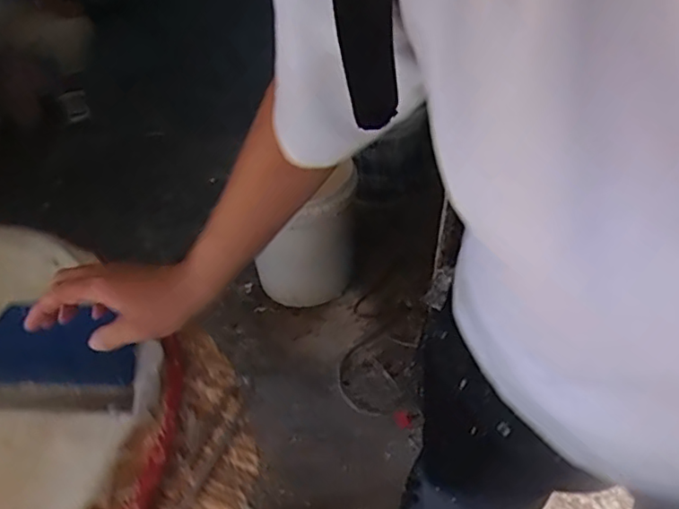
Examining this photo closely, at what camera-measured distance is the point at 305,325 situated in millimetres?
1548

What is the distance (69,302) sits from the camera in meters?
0.466

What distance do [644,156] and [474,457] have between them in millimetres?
446

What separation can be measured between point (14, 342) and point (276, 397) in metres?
0.831

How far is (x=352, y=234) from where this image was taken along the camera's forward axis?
1616 millimetres

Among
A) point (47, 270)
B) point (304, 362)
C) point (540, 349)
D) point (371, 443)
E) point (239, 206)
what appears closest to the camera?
point (540, 349)

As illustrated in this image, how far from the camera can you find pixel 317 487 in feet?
3.970

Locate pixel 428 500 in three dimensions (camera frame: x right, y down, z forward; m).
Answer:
(0.105, 0.292, 0.732)

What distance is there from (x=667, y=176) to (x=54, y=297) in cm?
41.6

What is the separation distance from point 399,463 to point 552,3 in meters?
1.170

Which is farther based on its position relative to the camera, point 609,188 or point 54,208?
point 54,208

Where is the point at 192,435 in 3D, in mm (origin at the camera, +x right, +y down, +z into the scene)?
(-131, 162, 539)

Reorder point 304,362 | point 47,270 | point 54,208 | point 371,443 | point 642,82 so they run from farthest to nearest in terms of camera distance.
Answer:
point 54,208 → point 304,362 → point 371,443 → point 47,270 → point 642,82

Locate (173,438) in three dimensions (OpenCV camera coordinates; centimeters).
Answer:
(-14.4, 16.0, 52.4)

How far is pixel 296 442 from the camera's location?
128.1cm

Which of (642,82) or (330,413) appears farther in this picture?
(330,413)

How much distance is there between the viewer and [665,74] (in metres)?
0.204

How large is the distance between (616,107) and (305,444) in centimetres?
116.7

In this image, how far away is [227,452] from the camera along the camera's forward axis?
534mm

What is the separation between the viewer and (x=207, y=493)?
505 mm

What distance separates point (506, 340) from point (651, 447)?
0.357 ft

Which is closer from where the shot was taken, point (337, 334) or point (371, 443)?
point (371, 443)

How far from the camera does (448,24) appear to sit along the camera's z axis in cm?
22.8
